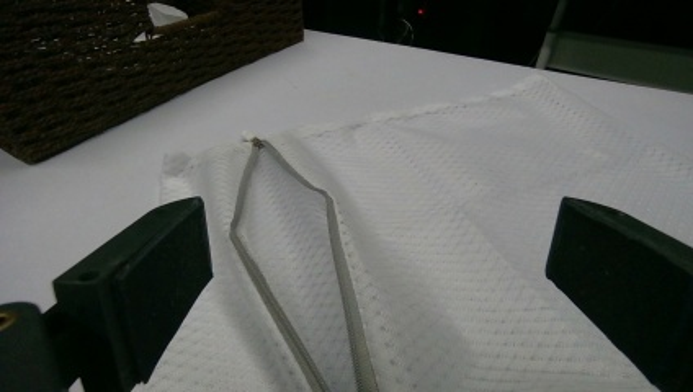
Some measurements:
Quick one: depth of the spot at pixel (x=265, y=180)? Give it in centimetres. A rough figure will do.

27 centimetres

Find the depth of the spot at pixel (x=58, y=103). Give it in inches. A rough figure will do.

12 inches

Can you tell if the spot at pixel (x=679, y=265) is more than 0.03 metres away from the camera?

yes

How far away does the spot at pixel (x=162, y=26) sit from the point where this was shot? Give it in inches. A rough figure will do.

14 inches

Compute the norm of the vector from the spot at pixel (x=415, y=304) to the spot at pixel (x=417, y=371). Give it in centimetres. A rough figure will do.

3 centimetres

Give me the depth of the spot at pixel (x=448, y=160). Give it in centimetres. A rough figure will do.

28 centimetres

